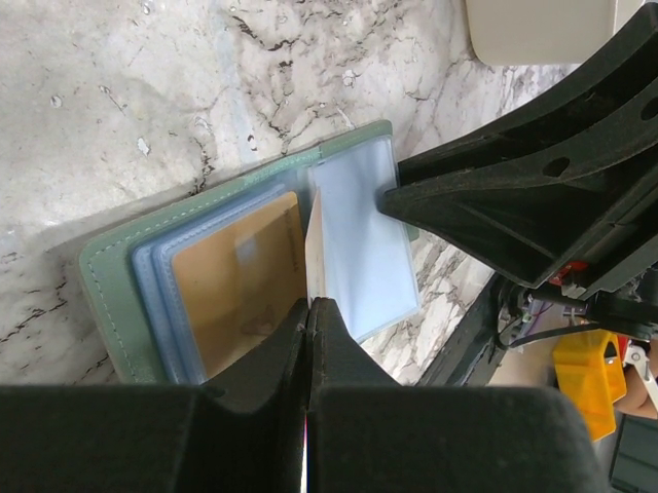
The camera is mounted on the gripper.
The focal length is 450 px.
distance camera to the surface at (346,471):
1.2 in
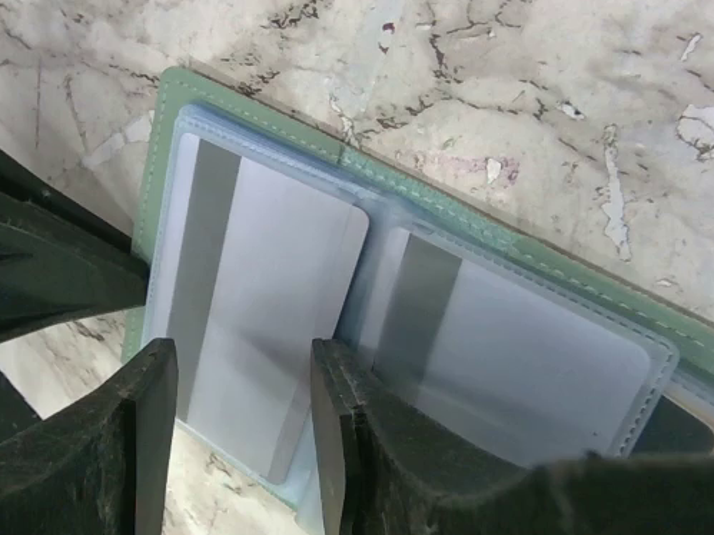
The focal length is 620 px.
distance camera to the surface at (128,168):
7.3 in
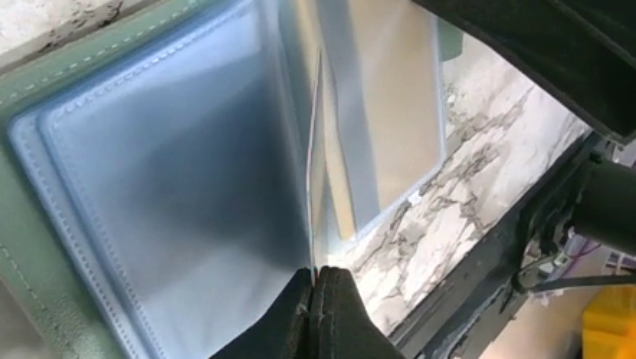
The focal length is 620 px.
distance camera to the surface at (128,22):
4.9 in
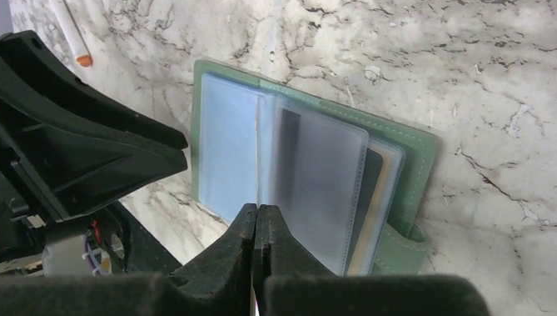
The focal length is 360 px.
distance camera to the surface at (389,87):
6.1 in
